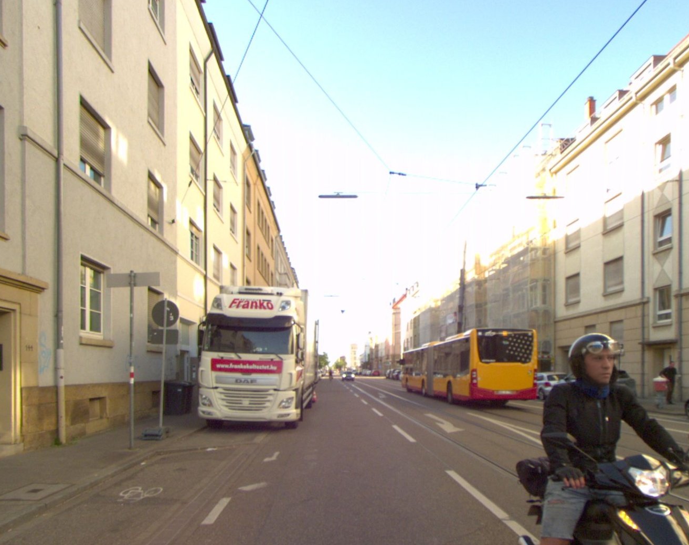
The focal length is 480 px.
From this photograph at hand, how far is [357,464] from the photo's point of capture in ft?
25.6

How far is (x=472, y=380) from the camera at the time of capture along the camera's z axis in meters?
17.1

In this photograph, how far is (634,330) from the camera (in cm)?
2289

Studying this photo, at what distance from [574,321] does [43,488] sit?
2887 cm

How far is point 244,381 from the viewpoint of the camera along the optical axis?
11183 mm

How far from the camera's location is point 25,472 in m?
6.89

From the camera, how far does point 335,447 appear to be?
9696mm

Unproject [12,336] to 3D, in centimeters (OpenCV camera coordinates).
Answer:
(-546, 107, 790)

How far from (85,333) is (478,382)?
12.3m

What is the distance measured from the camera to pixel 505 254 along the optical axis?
118ft

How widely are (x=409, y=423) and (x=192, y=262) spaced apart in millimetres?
11208

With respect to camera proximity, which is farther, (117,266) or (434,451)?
(117,266)

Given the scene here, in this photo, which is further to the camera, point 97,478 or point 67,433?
point 67,433

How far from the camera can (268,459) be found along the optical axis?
8351mm

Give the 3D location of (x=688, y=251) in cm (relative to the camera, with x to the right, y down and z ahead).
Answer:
(1421, -74, 2012)

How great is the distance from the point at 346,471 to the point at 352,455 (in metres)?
1.32

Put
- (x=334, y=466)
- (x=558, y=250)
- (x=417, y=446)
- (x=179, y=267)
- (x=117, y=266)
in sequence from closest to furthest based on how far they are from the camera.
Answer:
(x=334, y=466)
(x=417, y=446)
(x=117, y=266)
(x=179, y=267)
(x=558, y=250)

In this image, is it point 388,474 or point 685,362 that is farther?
point 685,362

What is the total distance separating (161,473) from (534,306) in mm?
28071

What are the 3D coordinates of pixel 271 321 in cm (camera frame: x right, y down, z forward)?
(-177, 121, 1166)

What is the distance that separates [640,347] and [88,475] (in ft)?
77.9

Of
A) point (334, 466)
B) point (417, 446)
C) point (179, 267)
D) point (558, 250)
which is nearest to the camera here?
point (334, 466)

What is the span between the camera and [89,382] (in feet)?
33.6
